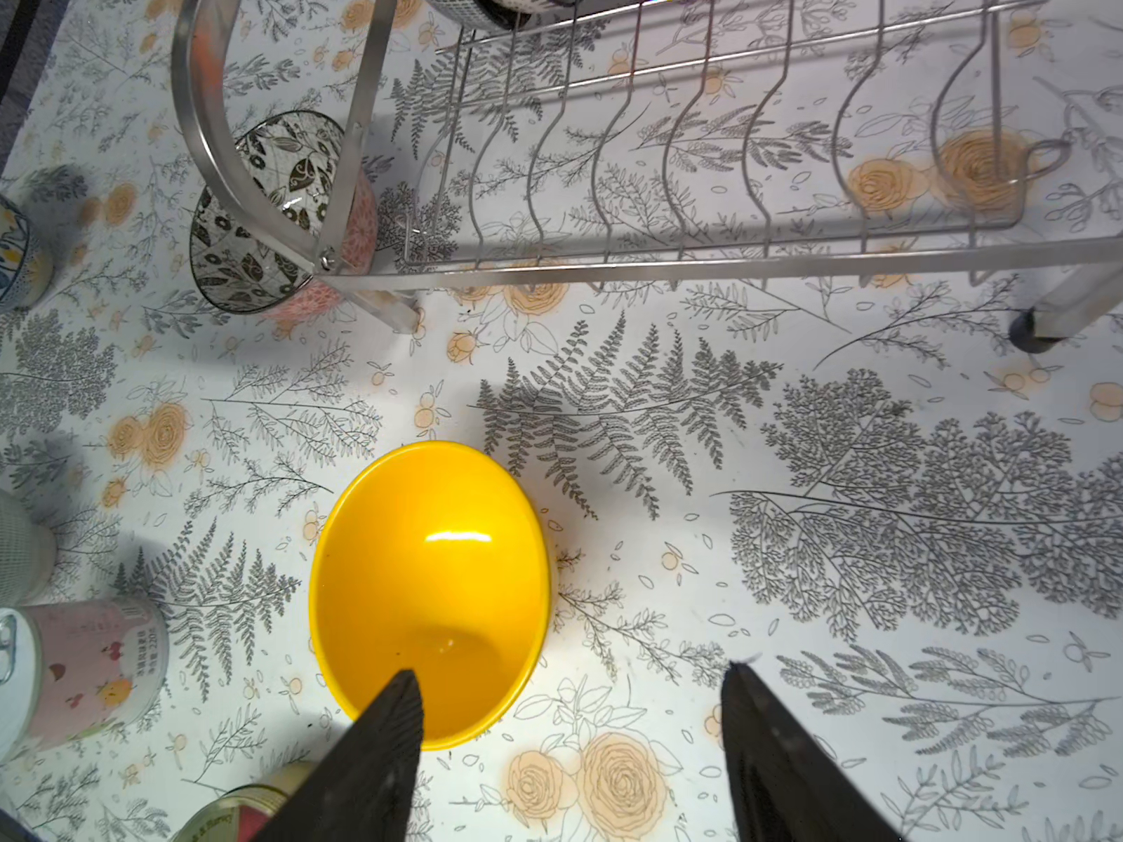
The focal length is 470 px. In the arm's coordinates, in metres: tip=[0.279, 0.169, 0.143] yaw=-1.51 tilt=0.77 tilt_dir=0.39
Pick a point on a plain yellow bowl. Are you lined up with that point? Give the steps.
Plain yellow bowl: at (431, 568)
Where the gripper would land if lowered vertically: (654, 617)
Error right in the picture ~ -0.112 m
Error up in the picture ~ 0.019 m
Picture right, in the arm's axes = (cos(yaw), sin(yaw)) = (cos(-1.51), sin(-1.51)) = (0.061, -0.998)
Picture up, in the arm's axes = (-sin(yaw), cos(yaw)) = (0.998, 0.061)
Move = error right * picture right + error up * picture up = -0.112 * (0.061, -0.998) + 0.019 * (0.998, 0.061) = (0.012, 0.113) m
Goal = tip + move = (0.279, 0.169) + (0.012, 0.113) = (0.291, 0.282) m
Length of the move = sqrt(0.012**2 + 0.113**2) = 0.114 m
Lined up (within 0.02 m)? 0.114 >= 0.02, so no
